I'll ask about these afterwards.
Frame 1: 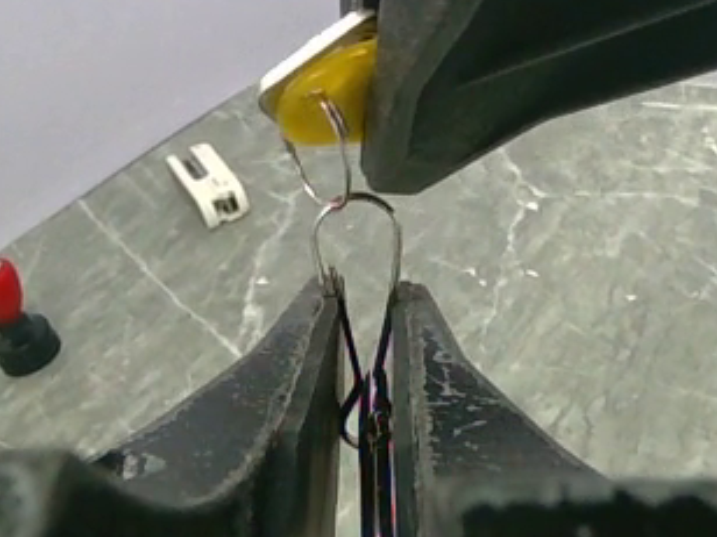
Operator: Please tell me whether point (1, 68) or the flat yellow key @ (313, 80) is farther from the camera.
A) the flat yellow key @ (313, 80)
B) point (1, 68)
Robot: B
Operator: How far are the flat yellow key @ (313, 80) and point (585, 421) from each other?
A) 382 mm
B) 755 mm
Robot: A
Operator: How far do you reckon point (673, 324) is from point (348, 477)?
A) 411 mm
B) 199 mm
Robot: B
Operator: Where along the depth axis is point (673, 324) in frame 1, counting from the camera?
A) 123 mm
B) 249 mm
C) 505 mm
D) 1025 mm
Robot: C
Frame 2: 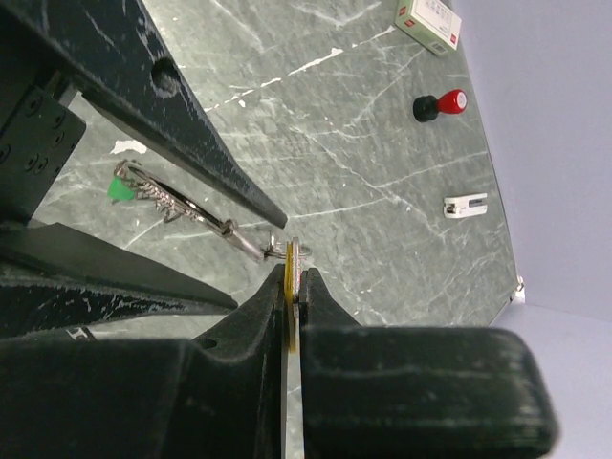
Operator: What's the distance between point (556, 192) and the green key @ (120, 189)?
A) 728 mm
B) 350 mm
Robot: A
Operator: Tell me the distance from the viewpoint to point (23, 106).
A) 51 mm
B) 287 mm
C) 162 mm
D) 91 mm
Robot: D
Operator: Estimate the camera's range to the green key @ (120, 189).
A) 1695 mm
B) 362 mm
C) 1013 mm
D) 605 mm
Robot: B
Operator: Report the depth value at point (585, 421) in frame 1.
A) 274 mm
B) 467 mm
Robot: B
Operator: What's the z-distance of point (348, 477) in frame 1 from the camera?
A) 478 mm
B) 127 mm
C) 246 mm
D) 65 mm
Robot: A
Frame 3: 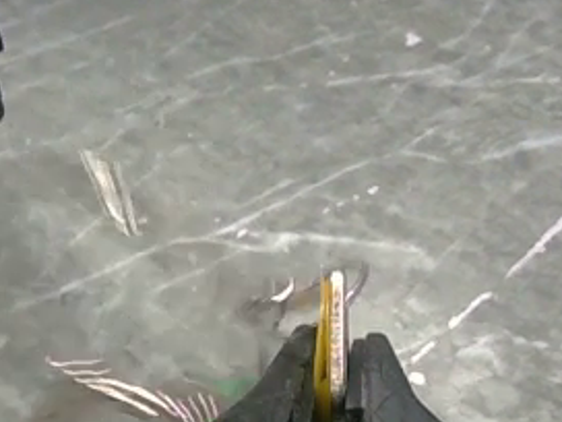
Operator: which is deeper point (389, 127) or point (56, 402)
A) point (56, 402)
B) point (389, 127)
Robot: B
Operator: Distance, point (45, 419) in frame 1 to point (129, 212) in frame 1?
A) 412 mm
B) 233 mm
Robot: B
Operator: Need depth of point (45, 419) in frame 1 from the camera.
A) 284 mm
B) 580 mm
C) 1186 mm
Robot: B
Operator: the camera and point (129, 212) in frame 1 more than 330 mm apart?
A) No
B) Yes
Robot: B
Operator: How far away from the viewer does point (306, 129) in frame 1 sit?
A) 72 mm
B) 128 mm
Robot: B
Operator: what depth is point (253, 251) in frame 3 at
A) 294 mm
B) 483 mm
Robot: B
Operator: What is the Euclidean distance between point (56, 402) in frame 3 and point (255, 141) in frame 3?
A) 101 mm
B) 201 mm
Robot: B
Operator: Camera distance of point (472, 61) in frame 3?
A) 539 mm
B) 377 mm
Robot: A
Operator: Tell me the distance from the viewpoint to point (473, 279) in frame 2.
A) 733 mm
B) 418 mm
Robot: A
